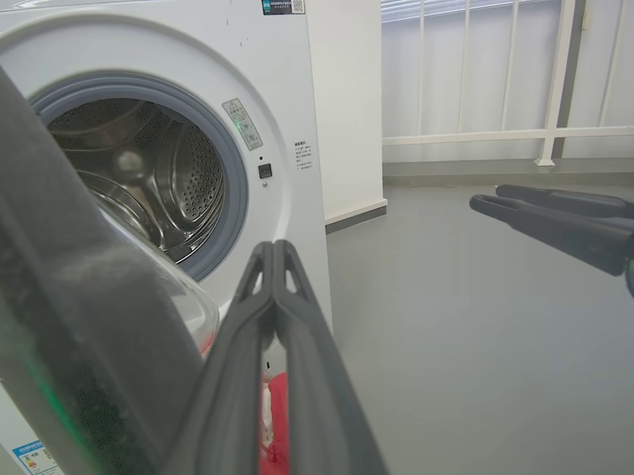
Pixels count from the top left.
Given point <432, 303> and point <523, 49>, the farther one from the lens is point <523, 49>.
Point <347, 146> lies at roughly 1.30 metres from the camera.
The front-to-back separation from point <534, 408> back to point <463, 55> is 1.07 metres.
